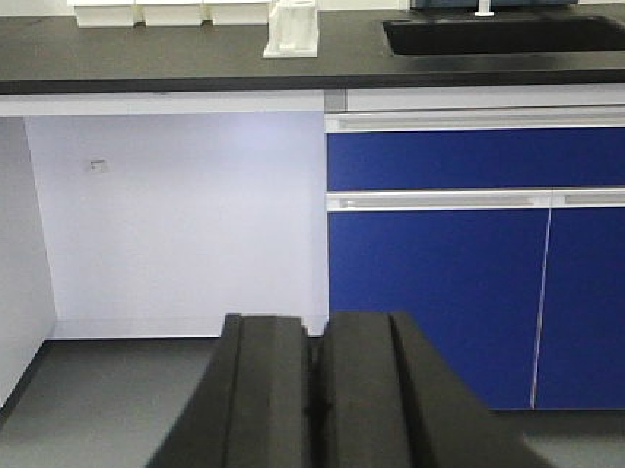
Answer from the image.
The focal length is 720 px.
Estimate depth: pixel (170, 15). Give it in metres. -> 1.641 metres.
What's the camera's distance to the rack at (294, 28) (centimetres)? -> 129.8 centimetres.
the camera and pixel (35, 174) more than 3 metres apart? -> No.
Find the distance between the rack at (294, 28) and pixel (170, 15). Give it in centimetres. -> 47.2 centimetres.
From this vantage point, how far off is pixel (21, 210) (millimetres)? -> 1584 millimetres.
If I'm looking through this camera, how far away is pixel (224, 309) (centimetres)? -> 176.9 centimetres.
